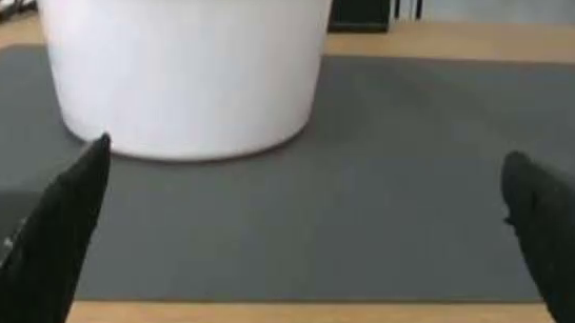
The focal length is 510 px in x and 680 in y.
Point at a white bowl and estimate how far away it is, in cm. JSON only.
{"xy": [186, 52], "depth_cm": 30.1}
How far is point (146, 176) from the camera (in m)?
0.319
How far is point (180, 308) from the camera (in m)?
0.227
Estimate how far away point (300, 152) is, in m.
0.361
